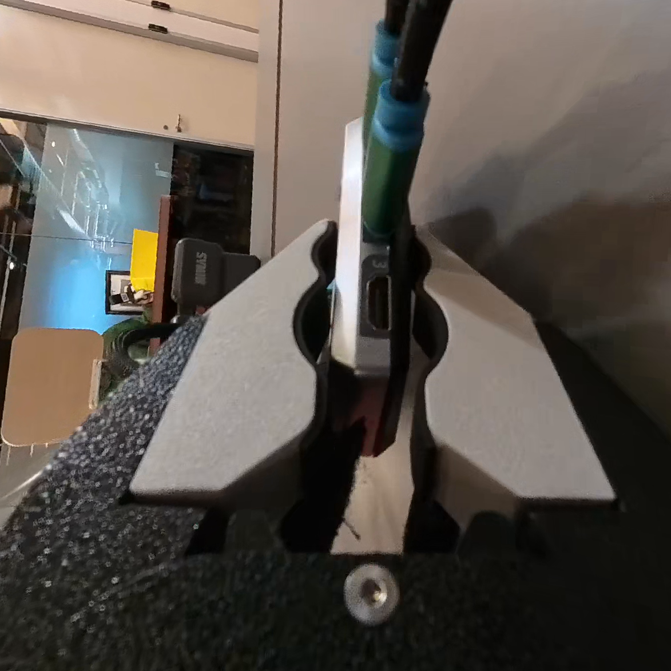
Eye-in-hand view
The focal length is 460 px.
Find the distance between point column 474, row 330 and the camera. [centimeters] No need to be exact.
9 centimeters
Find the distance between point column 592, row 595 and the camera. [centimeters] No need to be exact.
5 centimeters
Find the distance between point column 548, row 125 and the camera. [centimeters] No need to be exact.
10 centimeters
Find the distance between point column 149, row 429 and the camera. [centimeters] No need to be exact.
8 centimeters
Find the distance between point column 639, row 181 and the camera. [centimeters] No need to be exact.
8 centimeters
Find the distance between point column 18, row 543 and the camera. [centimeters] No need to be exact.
6 centimeters
